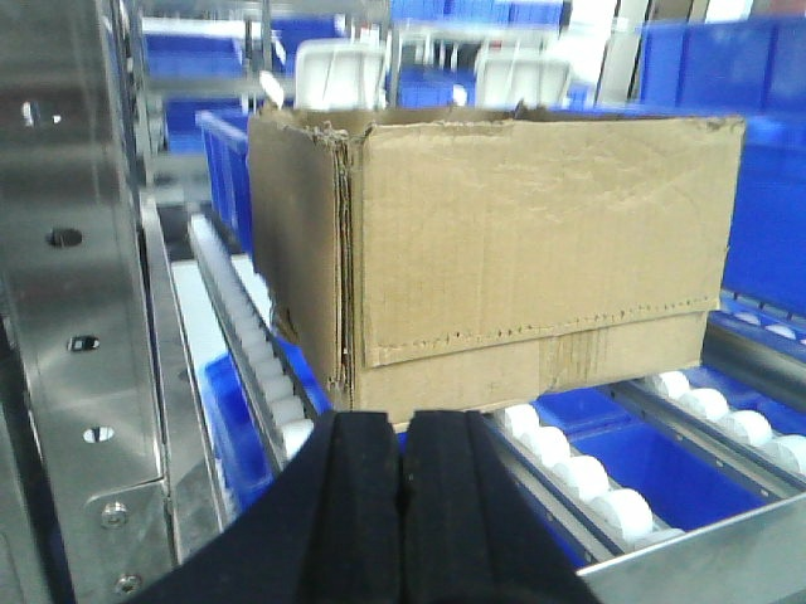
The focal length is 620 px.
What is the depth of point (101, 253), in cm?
25.4
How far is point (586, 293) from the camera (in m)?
0.419
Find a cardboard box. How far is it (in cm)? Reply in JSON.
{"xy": [457, 258], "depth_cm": 37.7}
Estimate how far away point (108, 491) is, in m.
0.305
